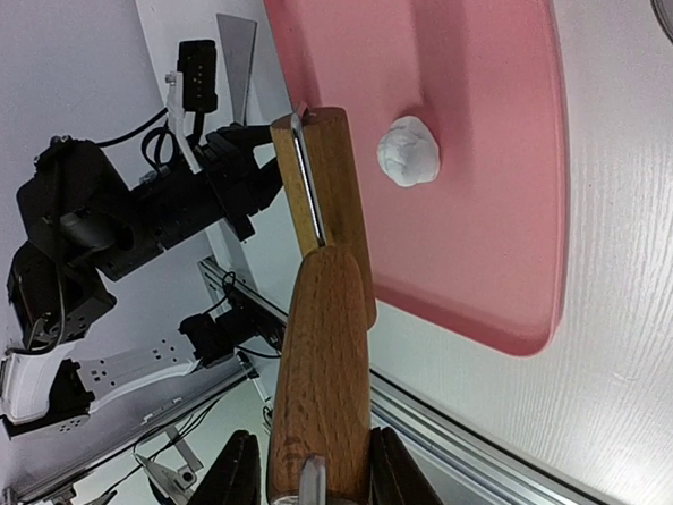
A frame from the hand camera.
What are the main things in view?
Pink board, white lump, wooden tool with metal rod, robot arm, cables, metal rails, table
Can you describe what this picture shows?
A gripper holds a wooden tool with a metal rod beside a pink board with a white lump on it, while another robot arm reaches in from the left.
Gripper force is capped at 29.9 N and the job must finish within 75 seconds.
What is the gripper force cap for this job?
The gripper force is capped at 29.9 N.
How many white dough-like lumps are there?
One
Please report the distance between the lens and the spot at pixel column 215, row 465.
2.7 in
How much distance separates the camera from the spot at pixel column 524, row 264?
8.8 in
